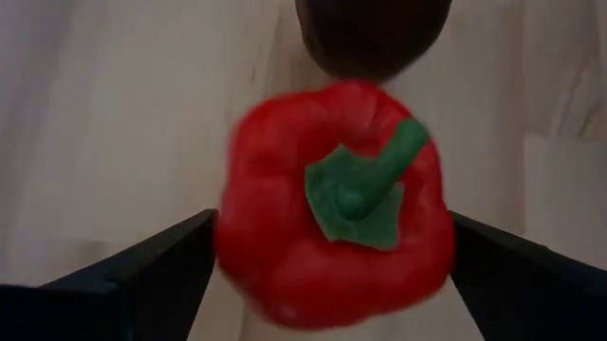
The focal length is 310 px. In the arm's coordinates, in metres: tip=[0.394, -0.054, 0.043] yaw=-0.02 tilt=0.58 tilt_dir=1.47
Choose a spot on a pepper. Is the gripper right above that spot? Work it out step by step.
Pepper: at (332, 204)
Where the gripper would land: (334, 226)
Error right in the image ~ -0.004 m
Error up in the image ~ 0.004 m
Image right, in the arm's axes = (cos(yaw), sin(yaw)) = (cos(-0.02), sin(-0.02)) = (1.000, -0.020)
Image up, in the arm's axes = (-sin(yaw), cos(yaw)) = (0.020, 1.000)
Move = error right * image right + error up * image up = -0.004 * (1.000, -0.020) + 0.004 * (0.020, 1.000) = (-0.004, 0.004) m
Target = tip + move = (0.394, -0.054) + (-0.004, 0.004) = (0.390, -0.050) m
Distance to move = sqrt((-0.004)**2 + 0.004**2) = 0.006 m
Lined up (within 0.02 m)? 0.006 < 0.02, so yes
